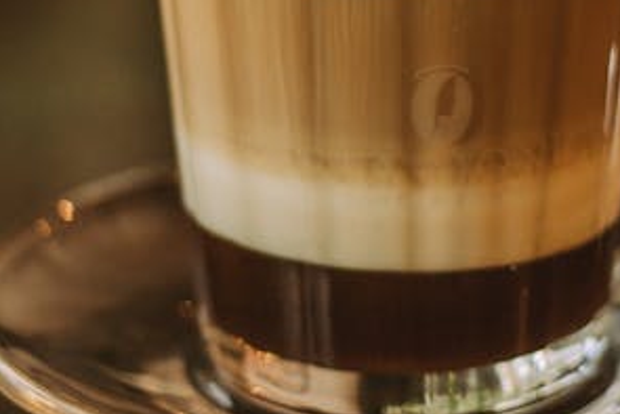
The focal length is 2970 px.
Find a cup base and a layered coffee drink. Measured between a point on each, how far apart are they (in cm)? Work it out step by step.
Cup base: at (408, 394), depth ≈ 47.3 cm
Layered coffee drink: at (402, 28), depth ≈ 45.3 cm
Offset across the image ≈ 5.8 cm
Depth offset = 47.3 − 45.3 = 2.0 cm
Total distance = √(offset across the image² + depth offset²) = √(5.8² + 2.0²) = 6.1 cm
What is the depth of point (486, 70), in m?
0.46
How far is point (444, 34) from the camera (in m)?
0.45
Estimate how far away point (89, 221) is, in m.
0.55
